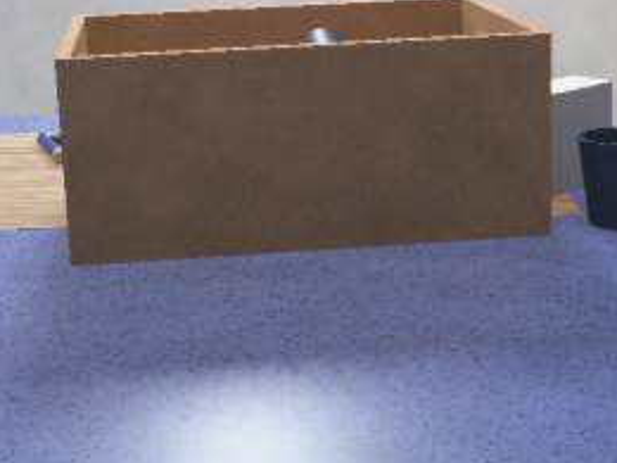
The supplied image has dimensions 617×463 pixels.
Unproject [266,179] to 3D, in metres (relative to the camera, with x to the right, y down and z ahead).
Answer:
(-0.034, -0.043, 1.155)

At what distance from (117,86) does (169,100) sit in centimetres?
4.3

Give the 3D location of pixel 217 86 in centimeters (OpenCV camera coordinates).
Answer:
(-7.3, -11.6, 113.1)

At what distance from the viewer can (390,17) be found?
142.3 centimetres

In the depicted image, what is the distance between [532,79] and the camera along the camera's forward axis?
3.799 ft

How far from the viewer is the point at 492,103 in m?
1.159

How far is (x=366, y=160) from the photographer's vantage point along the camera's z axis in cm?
116.0

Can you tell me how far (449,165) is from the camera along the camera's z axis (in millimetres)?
1169

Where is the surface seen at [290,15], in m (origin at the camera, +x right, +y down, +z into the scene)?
(-0.018, -0.216, 1.411)

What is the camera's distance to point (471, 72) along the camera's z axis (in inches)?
45.30

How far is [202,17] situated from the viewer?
1402 mm

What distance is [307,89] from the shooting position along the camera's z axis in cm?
113.9

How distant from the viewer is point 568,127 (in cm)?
131.7
